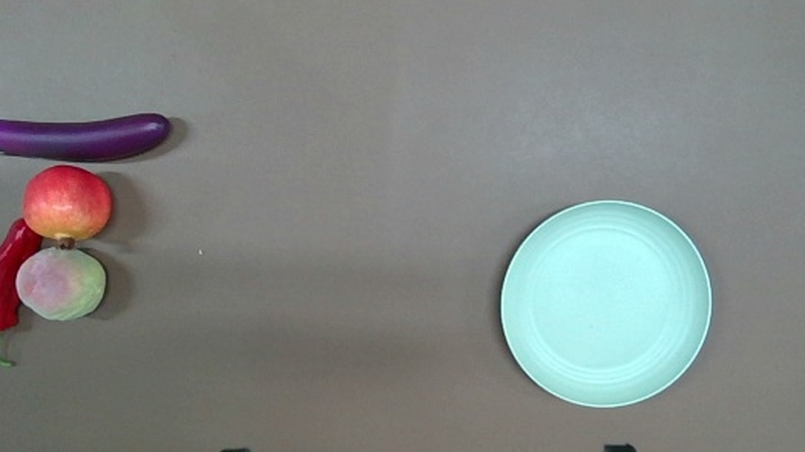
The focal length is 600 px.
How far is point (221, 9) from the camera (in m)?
0.63
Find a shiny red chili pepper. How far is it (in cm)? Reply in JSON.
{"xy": [2, 284], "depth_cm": 61.8}
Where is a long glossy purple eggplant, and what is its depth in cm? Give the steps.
Pixel: (68, 138)
Edge pixels: (72, 123), (73, 161)
Apparent size = sqrt((73 - 72)^2 + (161 - 123)^2) = 38 px
Actual size: about 4.1 cm
Depth = focal length * actual size / apparent size = 600 * 4.1 / 38 = 64.7 cm
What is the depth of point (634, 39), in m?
0.63
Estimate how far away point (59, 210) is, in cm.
59.2
